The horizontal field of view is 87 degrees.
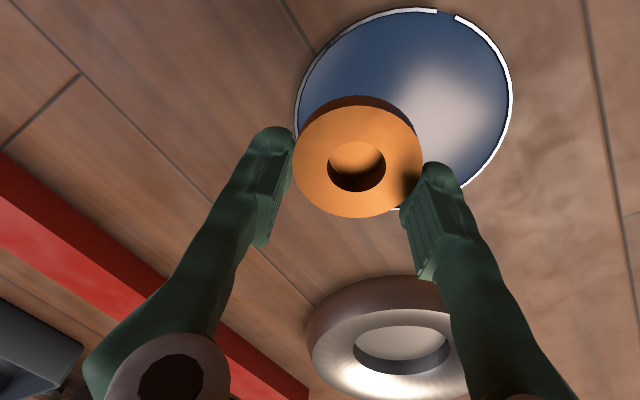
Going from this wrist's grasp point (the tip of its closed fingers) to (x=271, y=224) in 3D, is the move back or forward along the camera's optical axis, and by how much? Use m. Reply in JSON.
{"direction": "back", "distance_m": 0.029}

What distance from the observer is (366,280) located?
281mm

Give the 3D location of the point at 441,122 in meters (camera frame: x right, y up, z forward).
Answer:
(0.069, 0.044, 0.192)

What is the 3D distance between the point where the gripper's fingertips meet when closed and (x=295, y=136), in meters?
0.079

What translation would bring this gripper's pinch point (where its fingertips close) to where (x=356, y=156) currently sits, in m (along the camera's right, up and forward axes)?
(0.002, 0.009, -0.002)

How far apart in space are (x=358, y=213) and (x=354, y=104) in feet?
0.150

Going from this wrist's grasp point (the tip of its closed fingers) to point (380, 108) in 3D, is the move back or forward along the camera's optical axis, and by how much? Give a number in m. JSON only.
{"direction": "back", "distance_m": 0.024}

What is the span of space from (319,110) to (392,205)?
0.154ft

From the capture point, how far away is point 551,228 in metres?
0.237

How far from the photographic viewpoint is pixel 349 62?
0.176 m

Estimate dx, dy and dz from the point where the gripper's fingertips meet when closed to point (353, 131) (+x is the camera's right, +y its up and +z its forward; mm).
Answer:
(-1, 15, -19)

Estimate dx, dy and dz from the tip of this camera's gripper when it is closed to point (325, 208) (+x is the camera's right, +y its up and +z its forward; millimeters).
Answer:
(-10, -12, 2)

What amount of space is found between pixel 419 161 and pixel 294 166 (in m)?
0.046

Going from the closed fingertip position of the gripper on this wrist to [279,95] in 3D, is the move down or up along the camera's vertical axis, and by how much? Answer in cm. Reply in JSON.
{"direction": "up", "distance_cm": 5.2}

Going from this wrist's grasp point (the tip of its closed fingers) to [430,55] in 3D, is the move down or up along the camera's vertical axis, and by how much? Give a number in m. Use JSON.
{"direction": "up", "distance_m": 0.065}

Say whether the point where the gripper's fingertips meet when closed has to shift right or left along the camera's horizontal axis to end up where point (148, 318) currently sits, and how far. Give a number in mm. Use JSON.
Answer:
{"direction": "left", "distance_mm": 44}

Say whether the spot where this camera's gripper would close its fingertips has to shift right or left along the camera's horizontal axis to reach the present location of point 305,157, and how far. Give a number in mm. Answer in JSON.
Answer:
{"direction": "left", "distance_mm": 18}

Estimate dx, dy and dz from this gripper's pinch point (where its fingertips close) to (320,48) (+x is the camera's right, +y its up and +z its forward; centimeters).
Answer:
(-1.2, 7.1, 4.2)

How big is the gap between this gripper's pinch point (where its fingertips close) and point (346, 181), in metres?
0.002

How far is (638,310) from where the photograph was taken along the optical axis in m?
0.281
